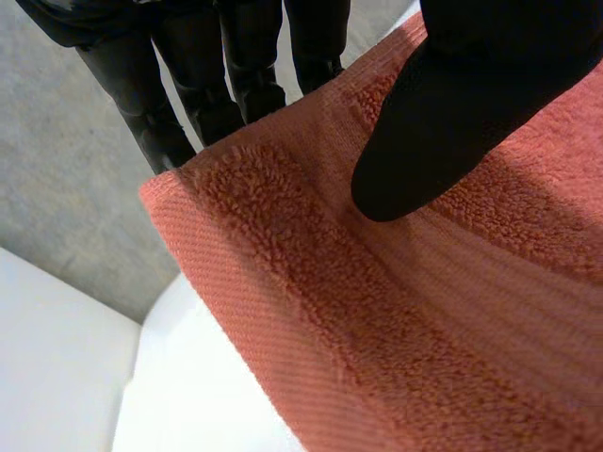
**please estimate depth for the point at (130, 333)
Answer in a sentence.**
The distance between the lens and the point at (130, 333) is 53.4 cm.

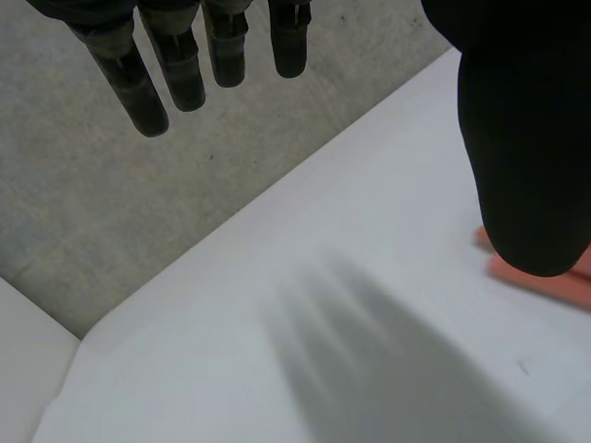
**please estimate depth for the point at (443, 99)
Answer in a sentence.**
The distance between the lens and the point at (443, 99) is 50.5 cm.

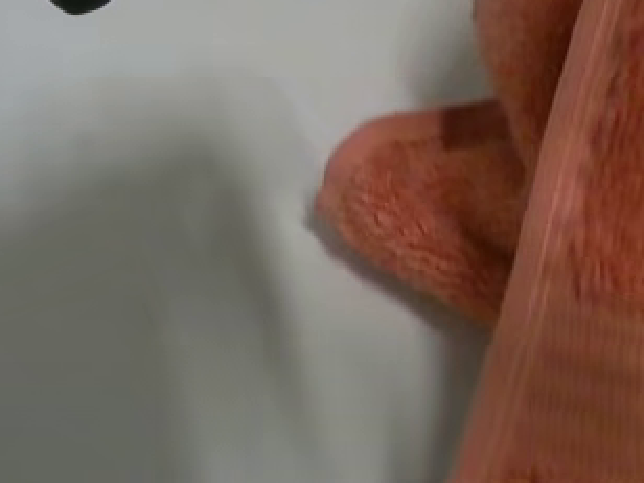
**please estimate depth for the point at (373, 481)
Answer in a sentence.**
The distance between the lens and the point at (373, 481) is 30.5 cm.

